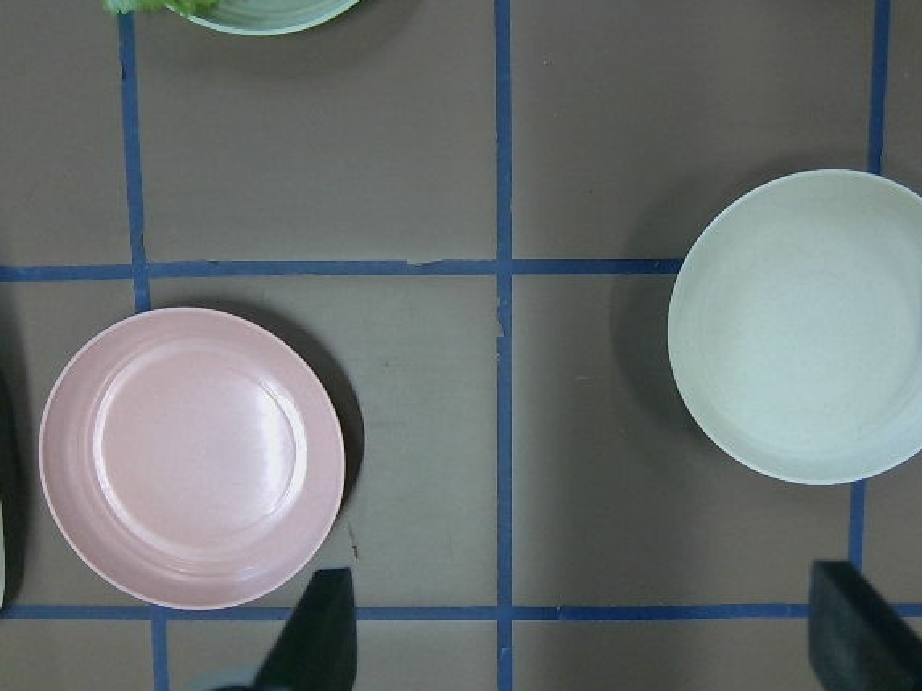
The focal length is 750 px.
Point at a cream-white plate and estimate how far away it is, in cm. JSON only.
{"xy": [827, 303], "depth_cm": 49.4}
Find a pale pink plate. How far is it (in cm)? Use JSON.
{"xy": [190, 440], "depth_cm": 51.0}
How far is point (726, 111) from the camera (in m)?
0.49
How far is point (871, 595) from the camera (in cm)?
13.1
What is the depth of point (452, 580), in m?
0.52
